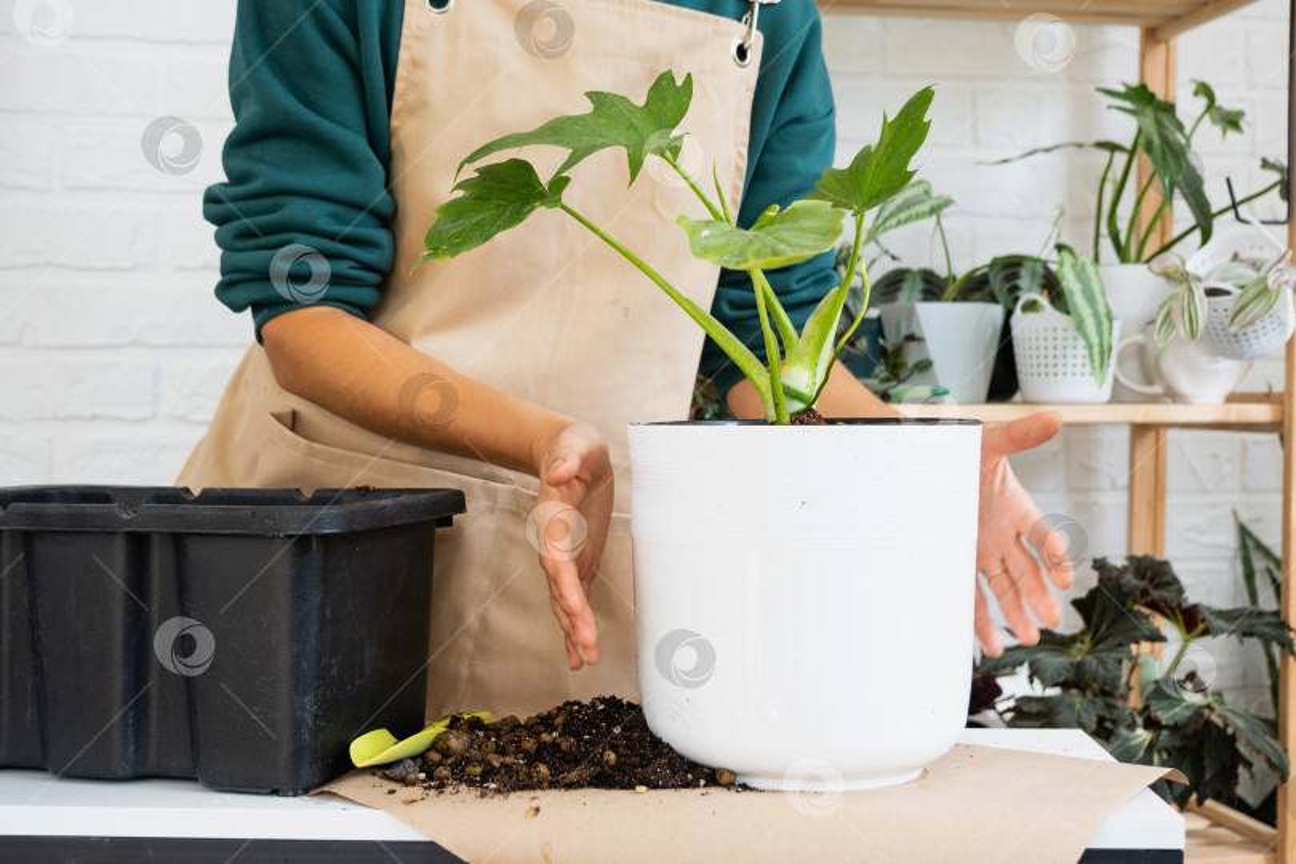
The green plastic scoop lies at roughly 1.27 m from the camera.
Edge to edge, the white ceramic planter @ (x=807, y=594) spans 0.24 m.
